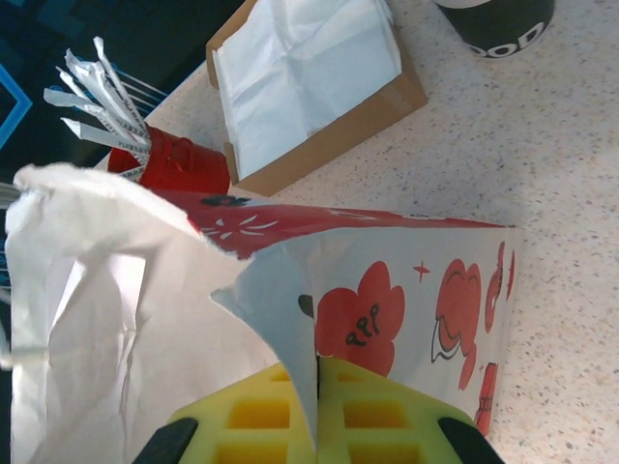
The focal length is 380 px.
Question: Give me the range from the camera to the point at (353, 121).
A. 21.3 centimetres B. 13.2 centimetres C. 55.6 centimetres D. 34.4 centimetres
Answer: D

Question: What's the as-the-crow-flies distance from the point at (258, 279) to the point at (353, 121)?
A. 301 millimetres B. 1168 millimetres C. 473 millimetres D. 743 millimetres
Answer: A

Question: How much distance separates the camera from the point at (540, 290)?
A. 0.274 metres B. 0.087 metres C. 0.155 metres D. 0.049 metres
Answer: A

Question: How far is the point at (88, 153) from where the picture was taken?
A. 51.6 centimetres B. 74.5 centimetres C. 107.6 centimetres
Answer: B

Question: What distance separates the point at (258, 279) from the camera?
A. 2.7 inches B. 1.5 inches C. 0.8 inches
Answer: A

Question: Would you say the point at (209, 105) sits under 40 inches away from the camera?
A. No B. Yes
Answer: B

